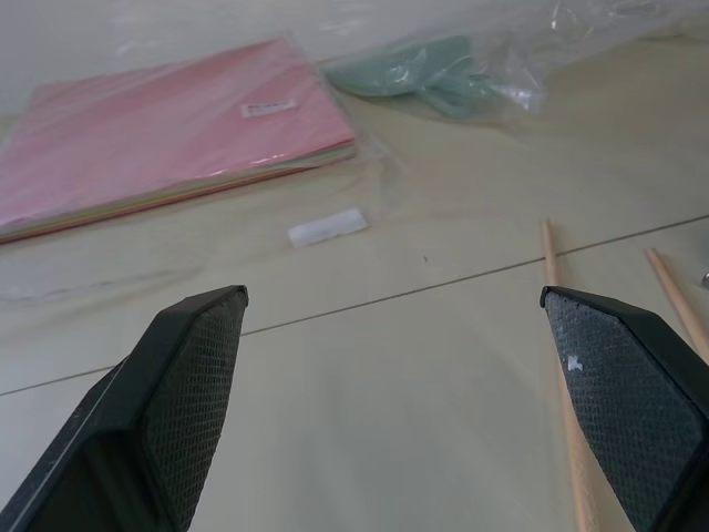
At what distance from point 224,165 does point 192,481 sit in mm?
318

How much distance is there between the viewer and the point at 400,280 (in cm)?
25.4

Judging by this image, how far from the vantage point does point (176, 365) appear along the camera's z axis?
0.066 metres

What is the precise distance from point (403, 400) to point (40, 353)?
200 mm

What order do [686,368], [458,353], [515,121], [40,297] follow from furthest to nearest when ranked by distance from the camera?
[515,121] → [40,297] → [458,353] → [686,368]

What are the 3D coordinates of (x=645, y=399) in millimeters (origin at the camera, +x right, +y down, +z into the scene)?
(45, 20, 67)

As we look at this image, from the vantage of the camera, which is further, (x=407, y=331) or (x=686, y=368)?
(x=407, y=331)

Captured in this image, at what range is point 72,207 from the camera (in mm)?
332

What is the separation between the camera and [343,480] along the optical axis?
0.170 metres

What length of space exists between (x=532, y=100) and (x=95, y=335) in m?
0.373

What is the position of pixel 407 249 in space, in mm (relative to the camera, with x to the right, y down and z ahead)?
(33, -11, 273)

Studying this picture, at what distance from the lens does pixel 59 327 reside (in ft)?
0.825

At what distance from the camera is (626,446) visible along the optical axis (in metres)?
0.072

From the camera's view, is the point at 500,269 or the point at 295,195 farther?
the point at 295,195

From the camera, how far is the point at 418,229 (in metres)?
0.287

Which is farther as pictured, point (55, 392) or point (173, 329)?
point (55, 392)

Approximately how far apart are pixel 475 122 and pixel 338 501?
1.078 feet

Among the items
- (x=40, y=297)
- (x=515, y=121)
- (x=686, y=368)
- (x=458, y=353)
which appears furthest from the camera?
(x=515, y=121)

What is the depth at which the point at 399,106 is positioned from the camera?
1.392 ft

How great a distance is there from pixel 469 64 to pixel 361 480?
39.7 centimetres

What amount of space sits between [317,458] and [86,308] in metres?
0.177

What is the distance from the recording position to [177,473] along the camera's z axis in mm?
66

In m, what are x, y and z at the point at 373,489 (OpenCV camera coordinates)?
(0.007, 0.085, 0.168)
